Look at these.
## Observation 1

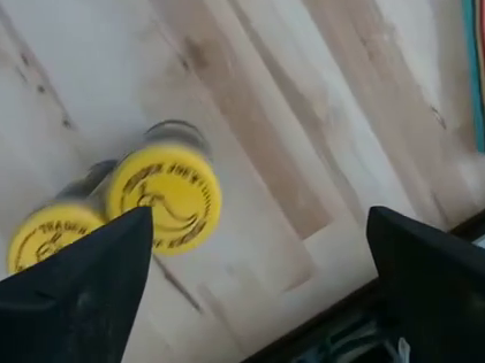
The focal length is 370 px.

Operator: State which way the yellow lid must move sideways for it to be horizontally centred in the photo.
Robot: Right
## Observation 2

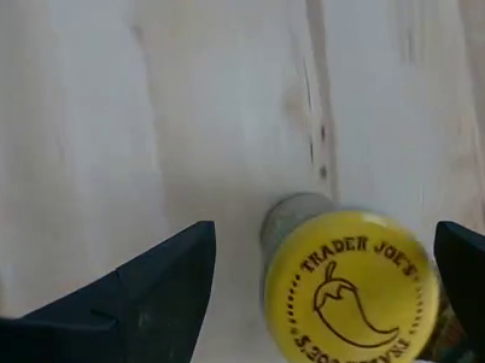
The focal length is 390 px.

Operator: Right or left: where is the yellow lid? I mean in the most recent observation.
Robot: Right
